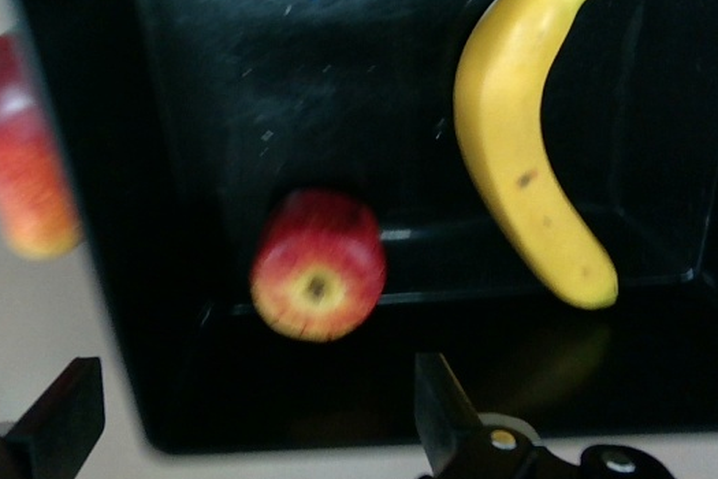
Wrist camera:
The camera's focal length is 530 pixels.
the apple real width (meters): 0.065
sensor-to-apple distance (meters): 0.253
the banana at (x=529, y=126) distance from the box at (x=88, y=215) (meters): 0.200
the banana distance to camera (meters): 0.248
